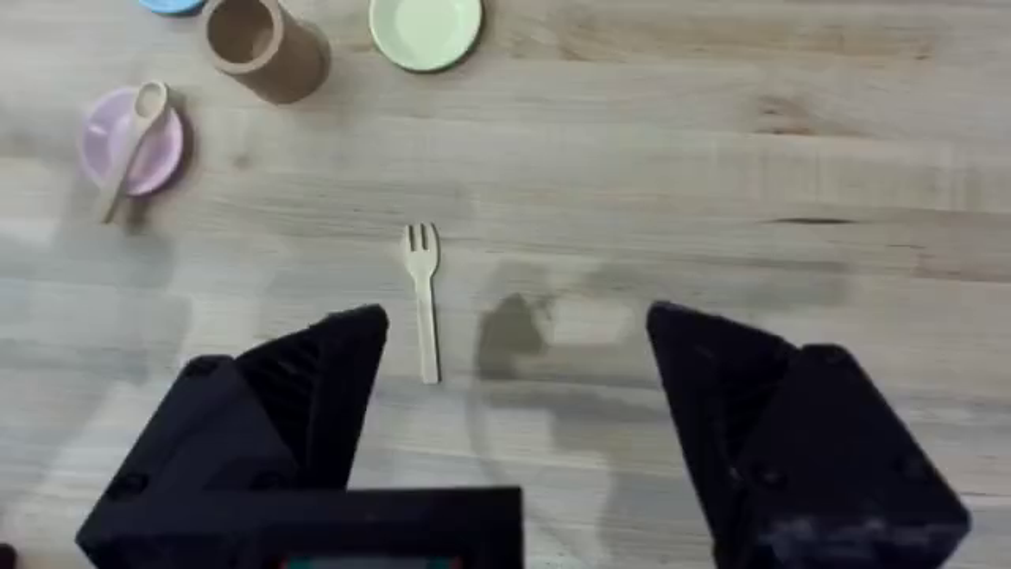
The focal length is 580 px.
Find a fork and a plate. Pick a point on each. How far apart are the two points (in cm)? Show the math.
Fork: pixel (422, 293), depth ≈ 40.4 cm
Plate: pixel (160, 158), depth ≈ 42.0 cm
Difference in the image plane ≈ 21.6 cm
Depth difference = 42.0 - 40.4 = 1.6 cm
Total distance = √(difference in the image plane² + depth difference²) = √(21.6² + 1.6²) = 21.7 cm
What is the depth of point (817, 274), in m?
0.386
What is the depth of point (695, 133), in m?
0.396
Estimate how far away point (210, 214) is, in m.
0.424
